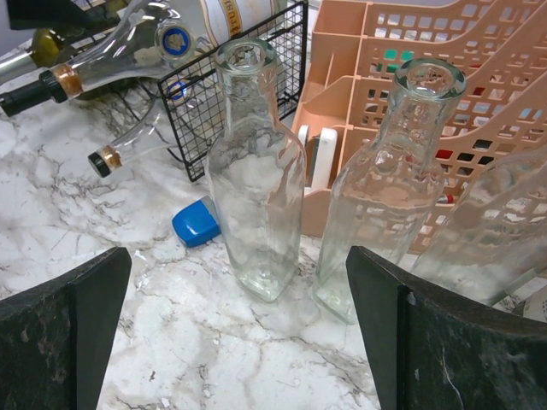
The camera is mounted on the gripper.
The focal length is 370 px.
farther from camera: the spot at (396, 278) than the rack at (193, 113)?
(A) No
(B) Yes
A

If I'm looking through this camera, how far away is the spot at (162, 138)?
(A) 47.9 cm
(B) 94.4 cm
A

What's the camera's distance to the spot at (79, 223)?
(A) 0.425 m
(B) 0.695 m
A

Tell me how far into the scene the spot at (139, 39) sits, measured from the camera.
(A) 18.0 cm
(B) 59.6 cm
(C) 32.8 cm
C

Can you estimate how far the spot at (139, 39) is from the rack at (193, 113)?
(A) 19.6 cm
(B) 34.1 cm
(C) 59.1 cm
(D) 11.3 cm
D

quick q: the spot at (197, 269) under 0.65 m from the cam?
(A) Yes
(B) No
A

